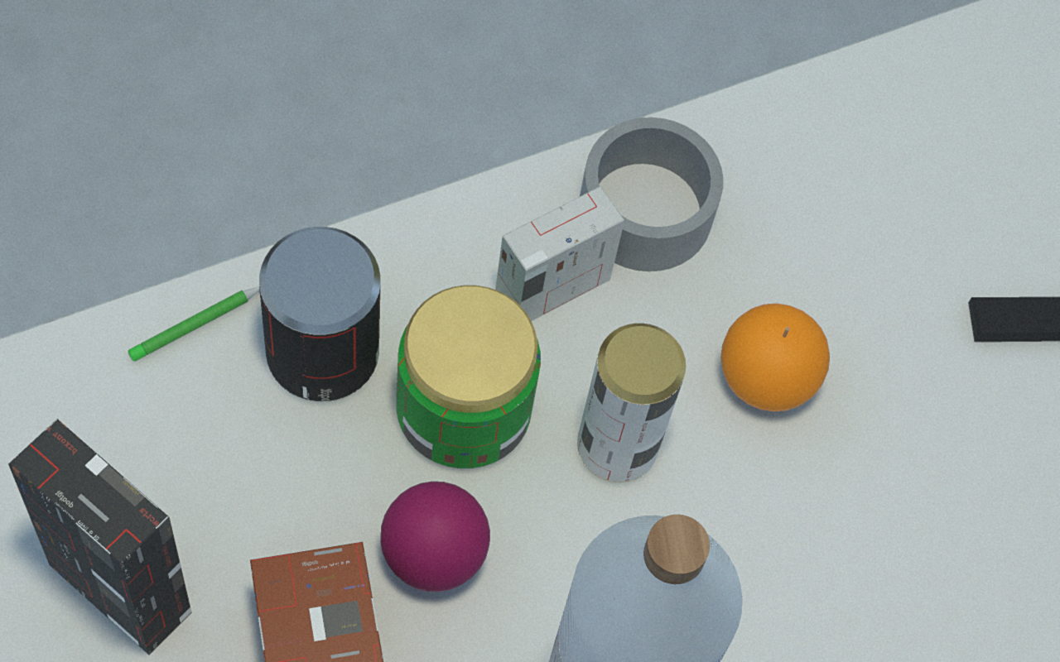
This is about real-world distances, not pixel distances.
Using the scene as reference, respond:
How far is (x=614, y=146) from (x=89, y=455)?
0.444 meters

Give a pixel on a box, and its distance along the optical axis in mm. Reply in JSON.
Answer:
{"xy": [103, 535], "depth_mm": 1109}

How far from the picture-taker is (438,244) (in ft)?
4.572

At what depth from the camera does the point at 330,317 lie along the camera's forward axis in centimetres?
124.2

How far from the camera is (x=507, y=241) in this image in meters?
1.301

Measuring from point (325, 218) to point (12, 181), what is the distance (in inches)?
13.31

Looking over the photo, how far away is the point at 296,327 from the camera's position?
4.070ft

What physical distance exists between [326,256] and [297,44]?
3.632ft

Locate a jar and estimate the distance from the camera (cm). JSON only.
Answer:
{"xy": [467, 376], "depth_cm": 124.1}

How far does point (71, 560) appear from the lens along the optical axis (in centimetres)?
120.5

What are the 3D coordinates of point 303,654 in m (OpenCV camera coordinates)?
(-0.131, 0.188, 1.194)

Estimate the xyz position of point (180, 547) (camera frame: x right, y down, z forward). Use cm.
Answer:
(-21.8, 13.5, 128.7)

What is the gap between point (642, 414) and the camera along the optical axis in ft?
4.020

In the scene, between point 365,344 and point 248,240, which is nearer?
point 365,344

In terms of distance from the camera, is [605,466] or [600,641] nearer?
[600,641]

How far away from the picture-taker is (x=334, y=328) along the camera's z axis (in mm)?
1241

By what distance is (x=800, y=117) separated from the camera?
4.789 ft

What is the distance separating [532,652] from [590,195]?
292 millimetres

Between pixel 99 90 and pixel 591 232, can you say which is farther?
pixel 99 90
